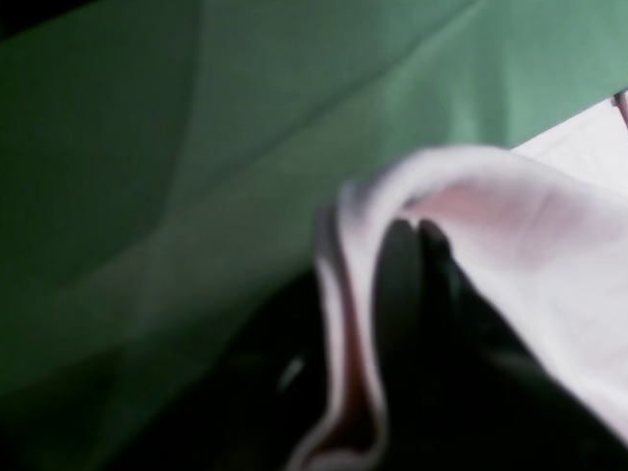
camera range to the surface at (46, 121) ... 9.9 in.
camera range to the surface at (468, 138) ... 12.4 in.
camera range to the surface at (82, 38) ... 10.5 in.
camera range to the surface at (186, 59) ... 11.0 in.
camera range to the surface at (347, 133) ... 11.5 in.
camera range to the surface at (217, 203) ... 10.3 in.
